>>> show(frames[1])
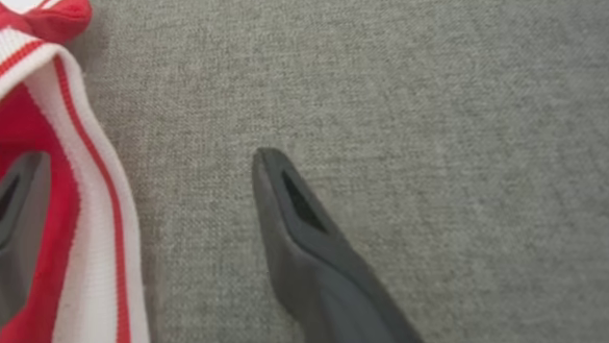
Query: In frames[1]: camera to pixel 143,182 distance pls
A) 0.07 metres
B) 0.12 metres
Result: B
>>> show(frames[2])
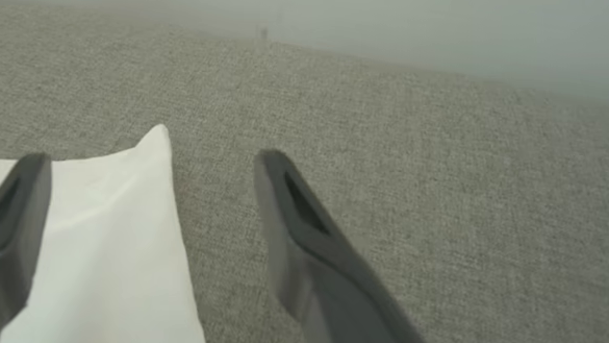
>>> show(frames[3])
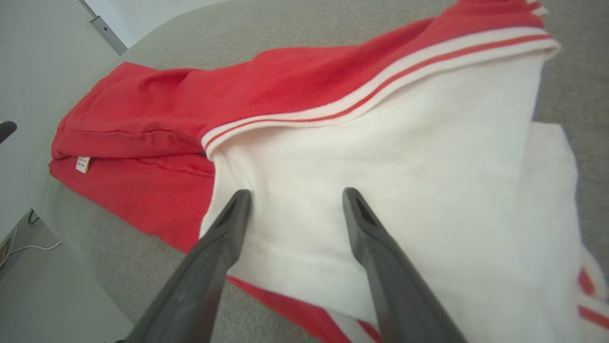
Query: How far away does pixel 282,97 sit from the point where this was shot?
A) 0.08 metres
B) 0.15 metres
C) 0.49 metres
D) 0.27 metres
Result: B
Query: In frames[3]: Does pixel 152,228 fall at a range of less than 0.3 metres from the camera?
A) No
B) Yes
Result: B
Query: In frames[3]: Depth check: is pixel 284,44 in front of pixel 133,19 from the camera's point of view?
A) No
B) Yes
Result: B
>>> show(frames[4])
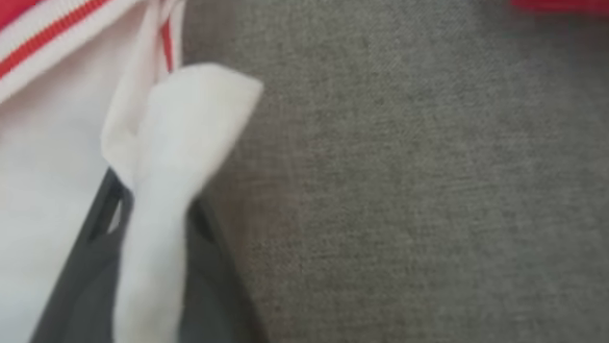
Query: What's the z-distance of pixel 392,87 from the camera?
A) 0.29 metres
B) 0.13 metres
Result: B
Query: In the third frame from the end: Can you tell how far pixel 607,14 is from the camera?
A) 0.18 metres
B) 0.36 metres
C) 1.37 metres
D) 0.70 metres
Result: B
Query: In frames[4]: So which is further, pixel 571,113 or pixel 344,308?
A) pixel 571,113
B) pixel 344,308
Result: A
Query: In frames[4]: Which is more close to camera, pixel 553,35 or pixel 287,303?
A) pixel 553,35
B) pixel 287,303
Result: B
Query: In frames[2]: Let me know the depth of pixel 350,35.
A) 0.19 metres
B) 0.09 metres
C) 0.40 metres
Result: C
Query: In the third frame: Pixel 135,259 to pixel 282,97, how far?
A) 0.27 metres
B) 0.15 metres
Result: B
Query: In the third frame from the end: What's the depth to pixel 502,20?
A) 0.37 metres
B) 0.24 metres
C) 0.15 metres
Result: A
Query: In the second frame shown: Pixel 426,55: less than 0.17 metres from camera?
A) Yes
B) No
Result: B
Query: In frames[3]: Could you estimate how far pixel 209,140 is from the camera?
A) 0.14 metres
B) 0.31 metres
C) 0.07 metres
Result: A
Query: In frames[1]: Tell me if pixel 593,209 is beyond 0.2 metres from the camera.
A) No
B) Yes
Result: A
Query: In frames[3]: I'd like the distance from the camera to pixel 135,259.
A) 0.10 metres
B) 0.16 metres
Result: B
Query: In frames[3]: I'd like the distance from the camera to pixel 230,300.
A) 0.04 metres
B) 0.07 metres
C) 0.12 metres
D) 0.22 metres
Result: C
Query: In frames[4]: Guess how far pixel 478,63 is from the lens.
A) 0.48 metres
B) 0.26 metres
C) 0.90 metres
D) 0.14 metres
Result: D
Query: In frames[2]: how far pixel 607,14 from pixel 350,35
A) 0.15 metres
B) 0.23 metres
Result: A
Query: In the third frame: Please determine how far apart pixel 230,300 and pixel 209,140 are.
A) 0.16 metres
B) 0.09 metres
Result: B
